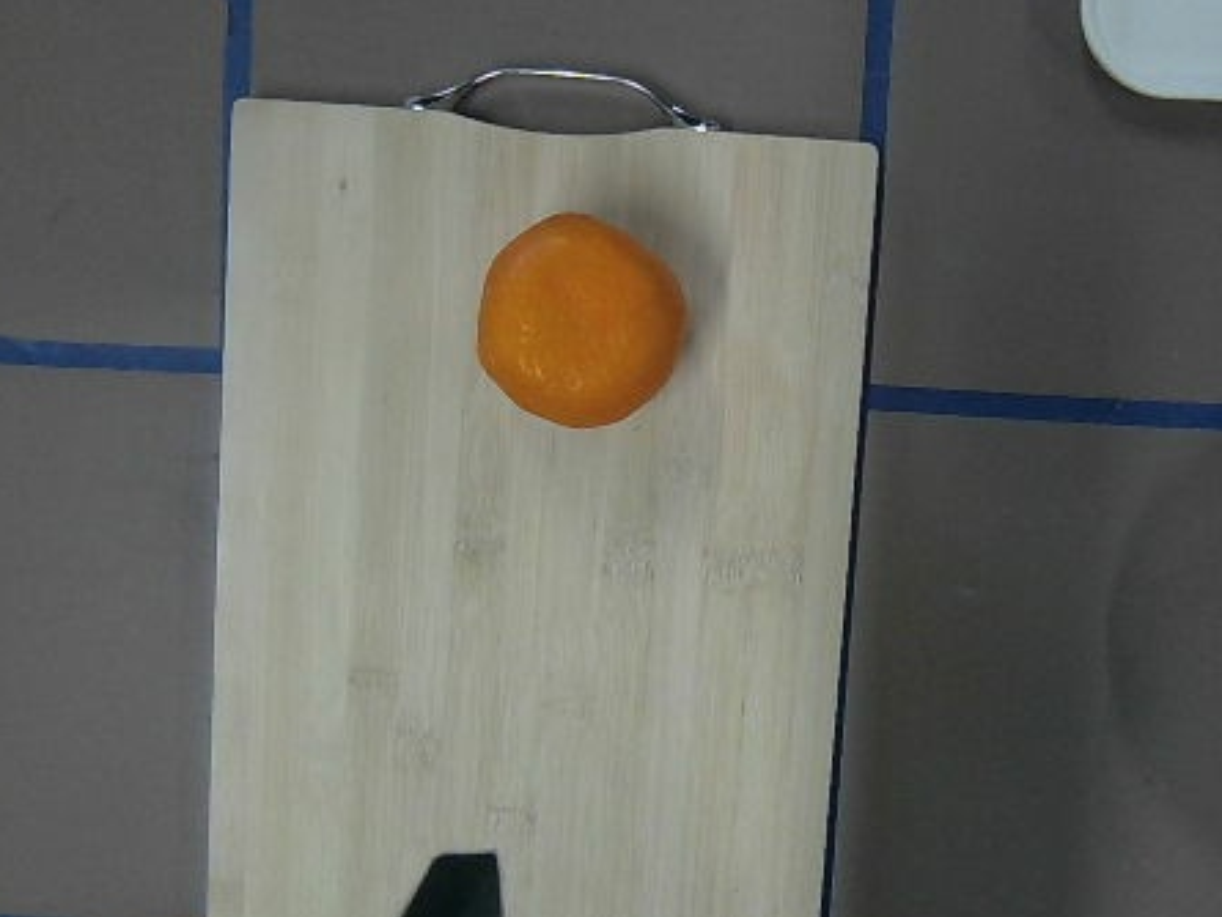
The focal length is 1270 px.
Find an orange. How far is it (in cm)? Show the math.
Location: (580, 319)
Edges: (504, 247), (652, 395)
Apparent span = √((652 - 504)² + (395 - 247)²) = 209 px
Physical span ≈ 7.0 cm
Depth = focal length × physical span / apparent span = 1270 × 7.0 / 209 = 42.5 cm
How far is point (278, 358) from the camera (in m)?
0.490
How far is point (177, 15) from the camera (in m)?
0.484
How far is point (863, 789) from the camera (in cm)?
50.9
